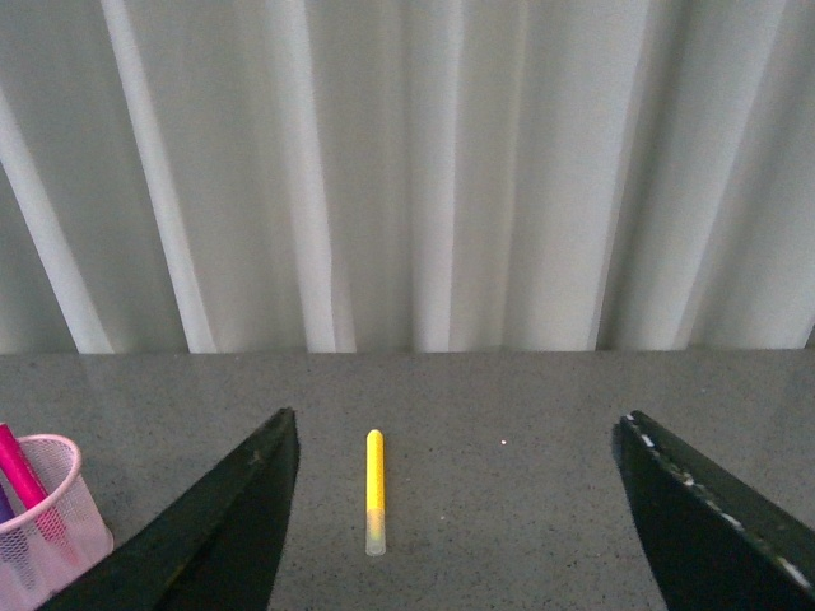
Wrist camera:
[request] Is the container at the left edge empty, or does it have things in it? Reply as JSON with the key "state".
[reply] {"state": "has things in it"}
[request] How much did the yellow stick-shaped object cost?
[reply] I can't tell its price from the photo.
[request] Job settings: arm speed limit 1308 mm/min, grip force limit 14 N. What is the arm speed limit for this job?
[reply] 1308 mm/min
[request] Lateral offset, tool tip to the cup at (43, 521)? No need to be exact.
[reply] left 25 centimetres
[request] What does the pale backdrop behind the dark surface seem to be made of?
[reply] It seems to be made of fabric, hanging in folds.
